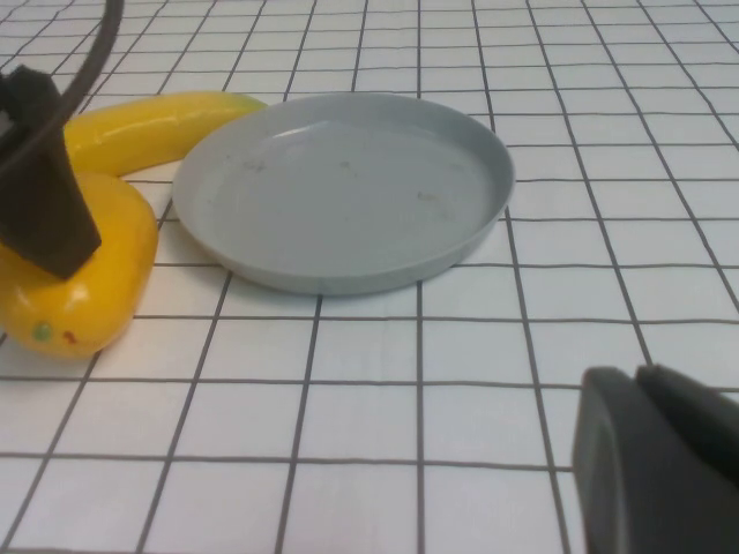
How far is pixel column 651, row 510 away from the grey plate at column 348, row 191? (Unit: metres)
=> 0.353
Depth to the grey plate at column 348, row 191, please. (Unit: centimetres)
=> 41.3
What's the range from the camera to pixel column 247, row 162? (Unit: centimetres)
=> 44.1
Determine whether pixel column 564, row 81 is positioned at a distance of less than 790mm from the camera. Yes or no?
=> Yes.
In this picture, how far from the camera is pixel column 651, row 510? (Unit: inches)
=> 2.9
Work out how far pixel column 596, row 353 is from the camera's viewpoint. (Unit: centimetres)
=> 31.1
